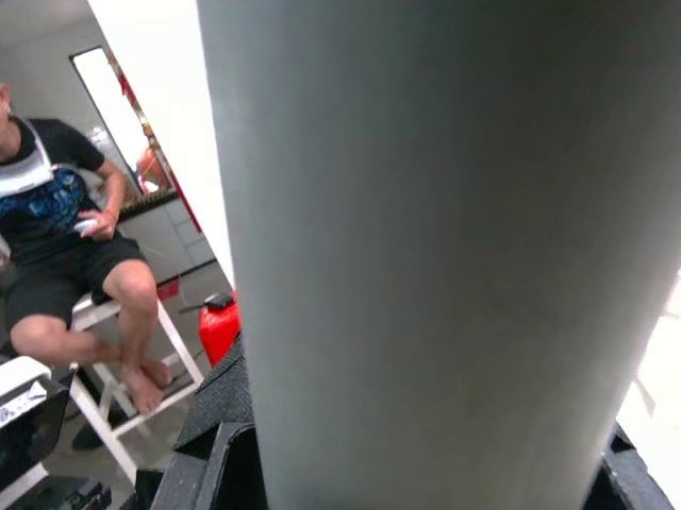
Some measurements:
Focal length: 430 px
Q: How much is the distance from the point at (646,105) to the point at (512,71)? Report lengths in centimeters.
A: 1.4cm.
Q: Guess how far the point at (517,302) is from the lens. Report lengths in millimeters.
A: 46mm.
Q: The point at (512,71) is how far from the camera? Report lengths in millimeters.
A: 39mm.
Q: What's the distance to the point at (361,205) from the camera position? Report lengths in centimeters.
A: 4.5cm.
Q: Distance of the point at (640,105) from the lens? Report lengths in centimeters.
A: 4.0cm.
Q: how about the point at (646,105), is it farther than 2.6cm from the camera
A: Yep.
